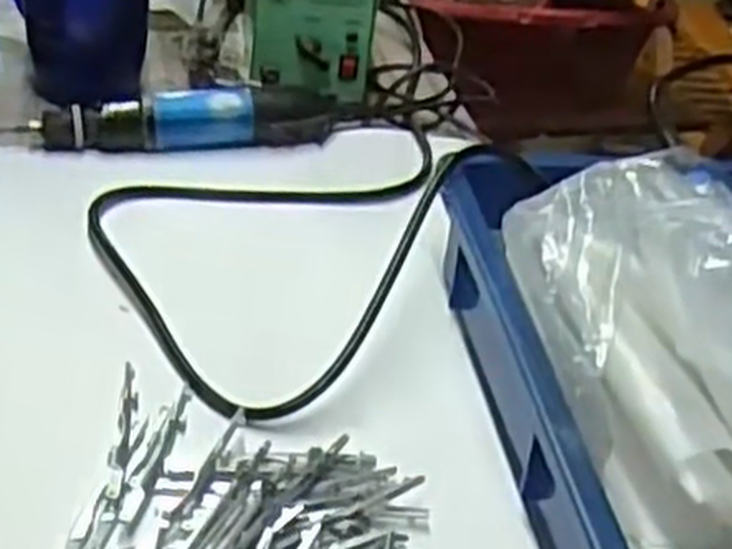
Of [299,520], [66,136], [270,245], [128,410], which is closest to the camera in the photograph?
[299,520]

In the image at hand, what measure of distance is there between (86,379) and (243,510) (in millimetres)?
130

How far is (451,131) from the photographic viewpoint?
0.868m

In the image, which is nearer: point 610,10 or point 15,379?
point 15,379

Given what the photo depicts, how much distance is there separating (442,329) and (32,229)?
259mm

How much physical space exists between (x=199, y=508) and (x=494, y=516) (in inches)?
5.70

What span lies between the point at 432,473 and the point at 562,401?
96 millimetres

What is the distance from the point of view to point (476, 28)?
3.737ft

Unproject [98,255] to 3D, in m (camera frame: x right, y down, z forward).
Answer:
(-0.161, -0.011, 0.642)

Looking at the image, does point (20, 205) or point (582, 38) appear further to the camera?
point (582, 38)

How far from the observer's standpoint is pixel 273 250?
0.671 m

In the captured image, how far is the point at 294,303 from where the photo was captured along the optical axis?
634mm

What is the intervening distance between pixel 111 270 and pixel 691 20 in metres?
1.320

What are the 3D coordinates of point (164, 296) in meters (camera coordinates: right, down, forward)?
(-0.117, 0.013, 0.620)

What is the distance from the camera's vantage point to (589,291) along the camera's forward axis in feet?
1.618

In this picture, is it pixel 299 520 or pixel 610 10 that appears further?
pixel 610 10

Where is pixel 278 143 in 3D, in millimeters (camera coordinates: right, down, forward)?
(-64, -96, 792)

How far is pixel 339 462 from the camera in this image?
532mm

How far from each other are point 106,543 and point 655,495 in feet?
0.813

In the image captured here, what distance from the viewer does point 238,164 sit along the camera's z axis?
75.9 cm

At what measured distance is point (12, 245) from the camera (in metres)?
0.645

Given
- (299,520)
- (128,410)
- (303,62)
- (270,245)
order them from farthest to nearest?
(303,62) > (270,245) > (128,410) > (299,520)

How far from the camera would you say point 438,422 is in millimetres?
579
